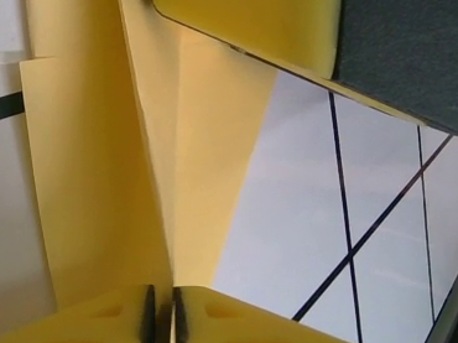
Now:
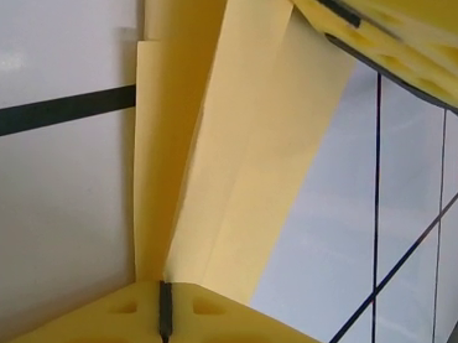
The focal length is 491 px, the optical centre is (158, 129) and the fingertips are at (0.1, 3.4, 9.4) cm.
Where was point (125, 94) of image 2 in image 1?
[14, 102]
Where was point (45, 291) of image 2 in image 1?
out of view
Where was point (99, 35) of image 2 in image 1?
out of view
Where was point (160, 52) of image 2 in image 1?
[53, 67]
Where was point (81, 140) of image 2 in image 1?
out of view
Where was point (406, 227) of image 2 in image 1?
[383, 182]
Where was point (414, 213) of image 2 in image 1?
[392, 167]
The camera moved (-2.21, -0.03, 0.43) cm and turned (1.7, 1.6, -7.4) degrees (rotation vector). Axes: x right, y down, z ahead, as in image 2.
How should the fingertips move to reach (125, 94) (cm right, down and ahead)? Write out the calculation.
Match in image 1: (14, 102)
Lens distortion: small
Without the rotation = (14, 102) rotated by (-1.7, -1.6, 7.4) degrees = (3, 97)
Disparity in x = 3 - 125 = -122 px
Pixels from centre = 3 - 158 = -155 px
Depth = (focal length * move right - pixels from centre * move ahead) / disparity = (491 * (-2.21) - (-155) * 0.43) / (-122) = (-1085.11 - (-66.65)) / (-122) = -1018.46 / (-122) = 8.3 cm
Right of the camera = (x - centre x) * depth / focal length = (125 - 158) * 8.3 / 491 = -0.6 cm
Down from the camera = (y - centre y) * depth / focal length = (94 - 129) * 8.3 / 491 = -0.6 cm
From the fingertips = (right, down, depth) - fingertips = (-0.6, -0.6, 8.3) - (0.1, 3.4, 9.4) = (-0.7, -4.0, -1.1) cm
Between the fingers? no
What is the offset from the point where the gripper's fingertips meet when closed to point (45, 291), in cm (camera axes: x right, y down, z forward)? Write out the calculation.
Match in image 1: out of view, so can't triangulate
Estimated depth: about 8.0 cm
Right of the camera = (x - centre x) * depth / focal length = (45 - 158) * 8.0 / 491 = -1.8 cm
Down from the camera = (y - centre y) * depth / focal length = (291 - 129) * 8.0 / 491 = 2.6 cm
From the fingertips = (right, down, depth) - fingertips = (-1.8, 2.6, 8.0) - (0.1, 3.4, 9.4) = (-1.9, -0.8, -1.4) cm
Between the fingers? maybe
